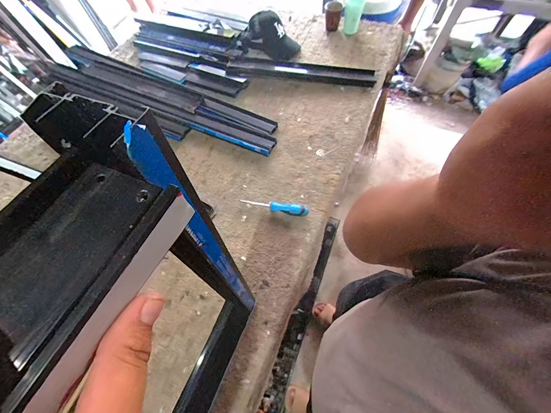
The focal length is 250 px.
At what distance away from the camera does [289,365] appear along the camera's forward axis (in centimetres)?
113.1

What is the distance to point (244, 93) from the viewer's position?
0.953m

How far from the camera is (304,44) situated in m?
1.063

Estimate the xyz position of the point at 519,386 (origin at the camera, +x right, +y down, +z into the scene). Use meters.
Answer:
(0.157, 0.116, 0.159)

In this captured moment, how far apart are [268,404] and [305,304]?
433 mm

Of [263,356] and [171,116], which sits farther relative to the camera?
[171,116]

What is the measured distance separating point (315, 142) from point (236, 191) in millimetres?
315

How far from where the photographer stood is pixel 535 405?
149 mm

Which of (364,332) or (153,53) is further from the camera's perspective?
(153,53)

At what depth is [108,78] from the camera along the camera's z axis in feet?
3.396

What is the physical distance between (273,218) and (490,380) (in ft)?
1.909

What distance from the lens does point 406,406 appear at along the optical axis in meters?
0.206

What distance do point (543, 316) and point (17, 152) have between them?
136.6 cm

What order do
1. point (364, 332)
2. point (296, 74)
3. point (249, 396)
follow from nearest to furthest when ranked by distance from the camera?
point (364, 332), point (249, 396), point (296, 74)

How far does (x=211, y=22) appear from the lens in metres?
1.103

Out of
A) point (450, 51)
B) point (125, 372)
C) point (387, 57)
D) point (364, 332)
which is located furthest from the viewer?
point (450, 51)

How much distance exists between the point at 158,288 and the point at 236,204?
0.309 metres

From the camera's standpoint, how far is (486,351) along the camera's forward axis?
182 mm

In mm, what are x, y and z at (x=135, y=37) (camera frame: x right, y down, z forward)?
(-654, -792, 1157)

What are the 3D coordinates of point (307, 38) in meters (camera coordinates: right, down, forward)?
(0.140, -0.738, 1.086)

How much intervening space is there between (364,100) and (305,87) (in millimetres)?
233

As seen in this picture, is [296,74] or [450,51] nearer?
[296,74]

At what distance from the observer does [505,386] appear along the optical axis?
164mm
